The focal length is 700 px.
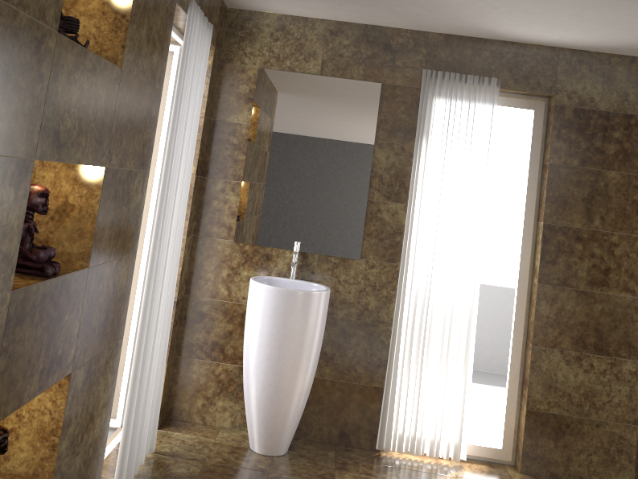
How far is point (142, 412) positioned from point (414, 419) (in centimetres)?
160

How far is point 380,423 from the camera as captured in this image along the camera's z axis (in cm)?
427

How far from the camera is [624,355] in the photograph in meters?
4.26

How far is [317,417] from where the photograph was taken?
171 inches

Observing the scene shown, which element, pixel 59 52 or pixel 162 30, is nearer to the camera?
pixel 59 52

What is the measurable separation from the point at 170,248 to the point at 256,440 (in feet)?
3.93

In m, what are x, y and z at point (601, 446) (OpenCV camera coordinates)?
(1.61, 1.15, 4.30)

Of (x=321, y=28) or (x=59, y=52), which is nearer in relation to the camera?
(x=59, y=52)

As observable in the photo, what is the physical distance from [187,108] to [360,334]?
5.77ft

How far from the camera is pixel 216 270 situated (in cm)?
429

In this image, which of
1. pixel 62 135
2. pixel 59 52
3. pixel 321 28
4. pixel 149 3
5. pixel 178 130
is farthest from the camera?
pixel 321 28

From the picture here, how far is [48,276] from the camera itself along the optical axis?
7.15 ft

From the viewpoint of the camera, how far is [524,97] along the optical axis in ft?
14.1

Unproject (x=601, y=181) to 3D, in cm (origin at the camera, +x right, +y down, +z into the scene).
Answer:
(168, -35, 419)

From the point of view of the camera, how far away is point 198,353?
433 centimetres

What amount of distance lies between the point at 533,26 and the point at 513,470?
2.55 meters

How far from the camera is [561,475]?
170 inches

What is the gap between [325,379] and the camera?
4.32 metres

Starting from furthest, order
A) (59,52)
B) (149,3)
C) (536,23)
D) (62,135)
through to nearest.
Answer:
(536,23)
(149,3)
(62,135)
(59,52)

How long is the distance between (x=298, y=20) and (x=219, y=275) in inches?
64.4

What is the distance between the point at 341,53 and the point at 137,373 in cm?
217

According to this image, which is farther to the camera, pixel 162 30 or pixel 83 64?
pixel 162 30

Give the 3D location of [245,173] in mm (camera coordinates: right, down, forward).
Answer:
(-447, -400, 4235)
